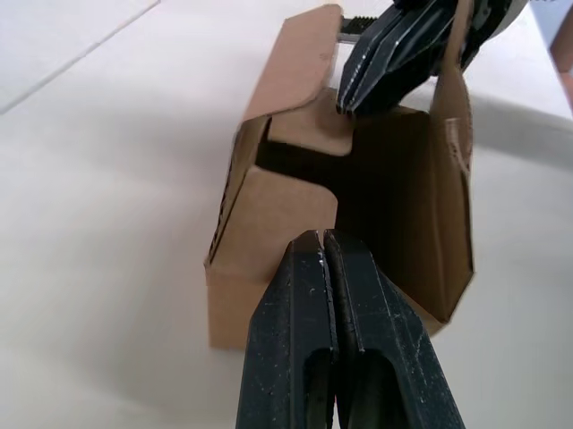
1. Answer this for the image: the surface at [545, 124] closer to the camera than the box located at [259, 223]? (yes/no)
no
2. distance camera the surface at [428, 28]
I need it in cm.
13.7 centimeters
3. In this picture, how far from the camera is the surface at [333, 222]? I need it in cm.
10.6 centimeters
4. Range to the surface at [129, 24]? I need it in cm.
32.6 centimeters
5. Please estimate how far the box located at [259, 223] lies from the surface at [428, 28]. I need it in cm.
10.4 centimeters
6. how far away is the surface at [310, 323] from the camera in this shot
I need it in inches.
2.3 inches
